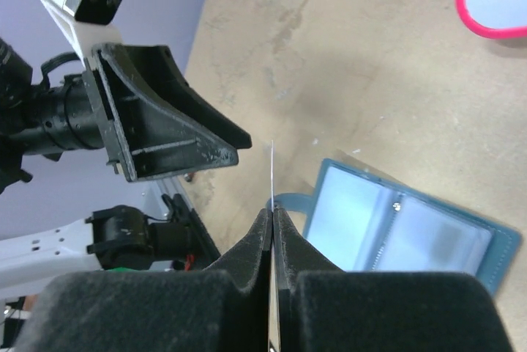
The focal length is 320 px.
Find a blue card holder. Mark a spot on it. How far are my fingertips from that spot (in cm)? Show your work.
Where the fingertips would meet: pixel (272, 214), depth ~ 15.0 cm
Blue card holder: pixel (380, 227), depth ~ 25.0 cm
Ahead = object depth - fingertip depth = 25.0 - 15.0 = 10.0 cm
Right of the fingertips ~ 8.4 cm
Down from the fingertips ~ 2.1 cm
Total distance = sqrt(ahead**2 + right**2 + down**2) = sqrt(10.0**2 + 8.4**2 + 2.1**2) = 13.2 cm
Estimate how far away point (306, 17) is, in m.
0.352
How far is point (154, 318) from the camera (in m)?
0.031
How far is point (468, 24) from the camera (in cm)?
19.6
